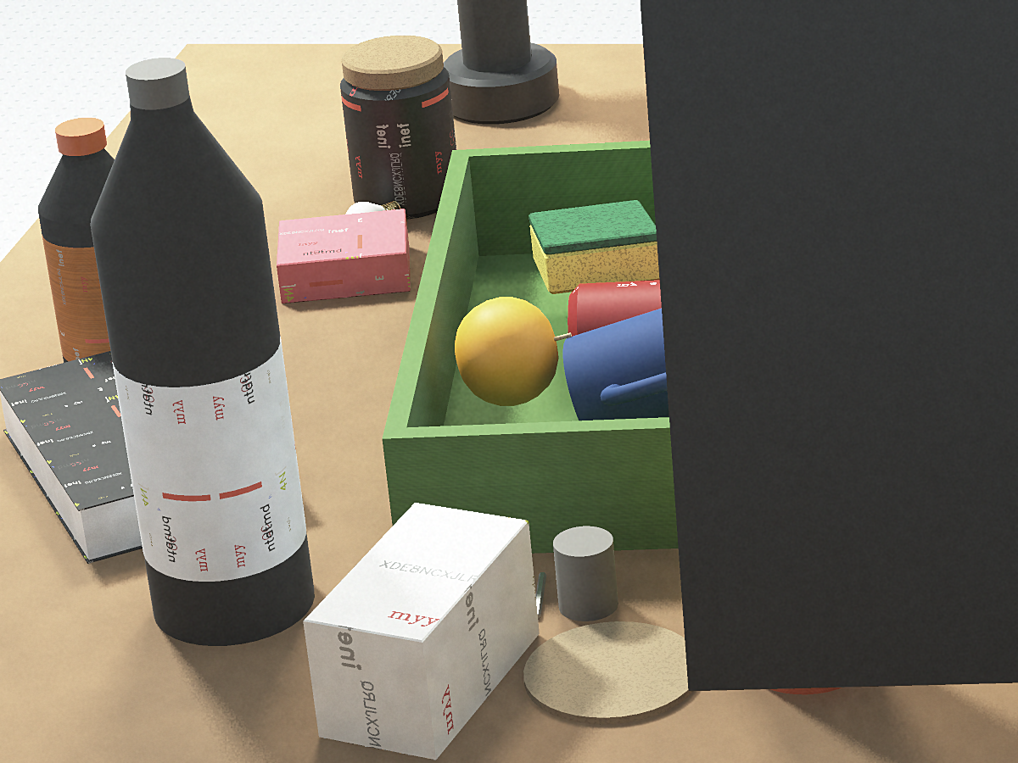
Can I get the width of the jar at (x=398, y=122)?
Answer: 0.07m.
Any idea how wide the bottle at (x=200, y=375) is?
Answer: 0.09m.
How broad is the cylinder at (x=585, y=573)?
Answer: 0.03m.
